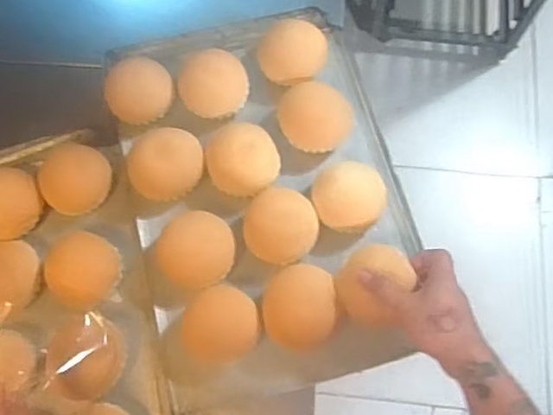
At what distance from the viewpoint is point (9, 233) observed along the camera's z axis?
701 mm

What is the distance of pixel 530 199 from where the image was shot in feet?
4.960

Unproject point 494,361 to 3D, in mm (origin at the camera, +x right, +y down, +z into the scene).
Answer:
(197, 139, 525)

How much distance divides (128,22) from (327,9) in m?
0.298

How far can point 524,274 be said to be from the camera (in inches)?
57.14

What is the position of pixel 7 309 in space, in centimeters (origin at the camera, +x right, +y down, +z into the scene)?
(-30.4, 11.4, 64.6)

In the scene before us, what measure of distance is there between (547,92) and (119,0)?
4.089ft

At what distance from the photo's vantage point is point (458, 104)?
1.632 meters

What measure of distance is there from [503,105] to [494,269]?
475 mm

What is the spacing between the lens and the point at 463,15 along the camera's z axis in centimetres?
168.9

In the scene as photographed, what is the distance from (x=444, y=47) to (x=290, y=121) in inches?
41.98

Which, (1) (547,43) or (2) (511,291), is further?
(1) (547,43)

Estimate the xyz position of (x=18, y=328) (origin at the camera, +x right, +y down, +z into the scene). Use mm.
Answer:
(-297, 140, 661)

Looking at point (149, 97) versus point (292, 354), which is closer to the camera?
point (292, 354)

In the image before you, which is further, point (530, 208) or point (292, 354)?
point (530, 208)

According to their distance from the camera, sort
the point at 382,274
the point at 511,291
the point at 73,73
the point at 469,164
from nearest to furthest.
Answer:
the point at 382,274 → the point at 73,73 → the point at 511,291 → the point at 469,164

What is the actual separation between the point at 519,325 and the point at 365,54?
0.827m

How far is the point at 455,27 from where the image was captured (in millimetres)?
1681

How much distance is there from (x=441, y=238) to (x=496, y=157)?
10.96 inches

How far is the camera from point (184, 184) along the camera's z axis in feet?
2.331

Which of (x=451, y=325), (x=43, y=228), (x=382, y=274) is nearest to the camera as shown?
(x=451, y=325)

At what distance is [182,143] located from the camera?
2.287ft

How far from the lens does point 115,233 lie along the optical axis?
2.436 ft
